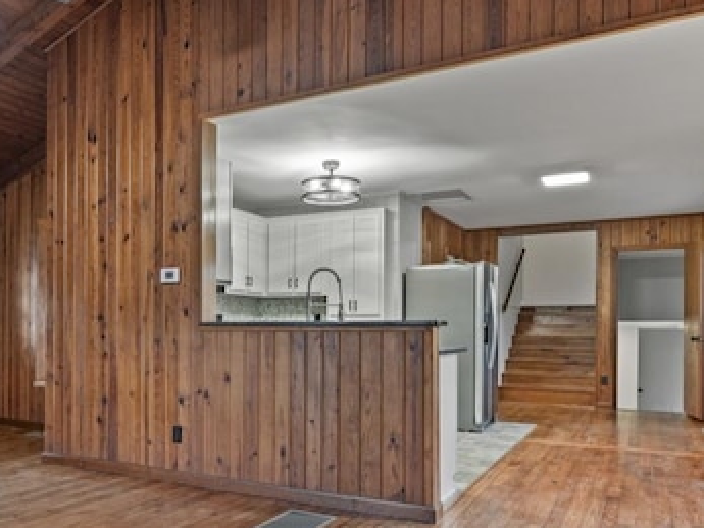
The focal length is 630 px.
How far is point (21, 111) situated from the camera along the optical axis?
18.2 feet

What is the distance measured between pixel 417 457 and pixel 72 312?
2.79 meters

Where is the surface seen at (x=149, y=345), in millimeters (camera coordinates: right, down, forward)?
(-1414, 568, 4183)

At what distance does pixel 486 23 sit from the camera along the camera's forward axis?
11.5 ft

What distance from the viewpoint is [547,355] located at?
391 inches

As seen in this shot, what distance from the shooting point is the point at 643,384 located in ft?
34.1

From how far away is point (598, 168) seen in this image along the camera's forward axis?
6.07 metres

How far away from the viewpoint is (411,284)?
22.2ft

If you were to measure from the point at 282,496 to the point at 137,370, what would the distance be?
4.57ft

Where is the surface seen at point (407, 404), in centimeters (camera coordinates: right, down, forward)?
(29, 79, 352)

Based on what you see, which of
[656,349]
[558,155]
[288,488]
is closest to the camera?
[288,488]

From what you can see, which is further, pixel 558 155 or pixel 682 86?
pixel 558 155

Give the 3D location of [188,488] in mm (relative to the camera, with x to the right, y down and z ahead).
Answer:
(-1067, 1471, 3873)

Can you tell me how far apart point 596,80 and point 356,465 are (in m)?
2.59

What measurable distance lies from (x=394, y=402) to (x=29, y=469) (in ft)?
9.10

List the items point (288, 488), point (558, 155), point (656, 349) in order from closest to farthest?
1. point (288, 488)
2. point (558, 155)
3. point (656, 349)

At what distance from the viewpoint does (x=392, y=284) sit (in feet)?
21.6

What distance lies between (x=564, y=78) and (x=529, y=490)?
2.51 m

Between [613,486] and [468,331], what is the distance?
2419 millimetres

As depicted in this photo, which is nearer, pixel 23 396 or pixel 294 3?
pixel 294 3

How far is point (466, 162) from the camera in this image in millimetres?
5639

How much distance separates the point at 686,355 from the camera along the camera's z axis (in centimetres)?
824

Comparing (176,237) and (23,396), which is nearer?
(176,237)
